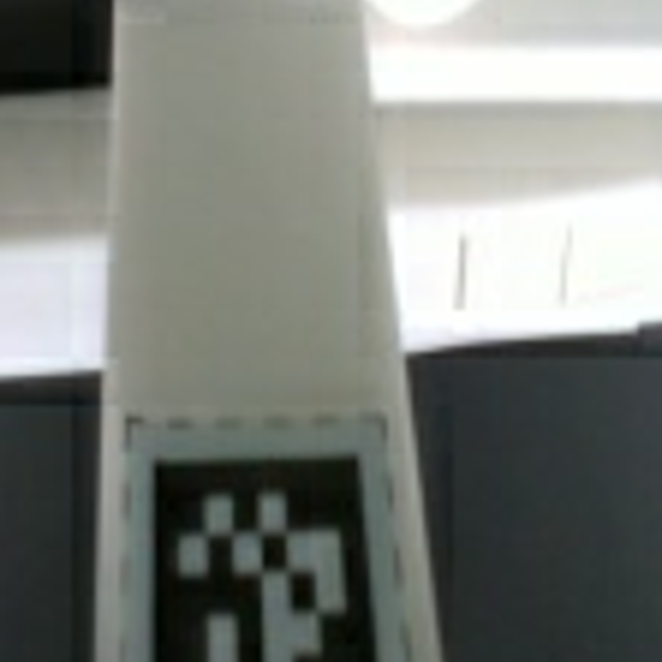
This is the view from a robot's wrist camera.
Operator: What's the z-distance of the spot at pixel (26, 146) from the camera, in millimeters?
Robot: 199 millimeters
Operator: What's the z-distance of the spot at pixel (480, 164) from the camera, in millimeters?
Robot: 189 millimeters
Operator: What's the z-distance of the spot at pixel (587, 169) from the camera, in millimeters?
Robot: 190 millimeters
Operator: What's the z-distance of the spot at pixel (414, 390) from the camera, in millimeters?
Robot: 245 millimeters
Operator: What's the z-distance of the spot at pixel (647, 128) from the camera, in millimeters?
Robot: 189 millimeters
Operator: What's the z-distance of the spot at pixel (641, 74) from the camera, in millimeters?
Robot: 188 millimeters
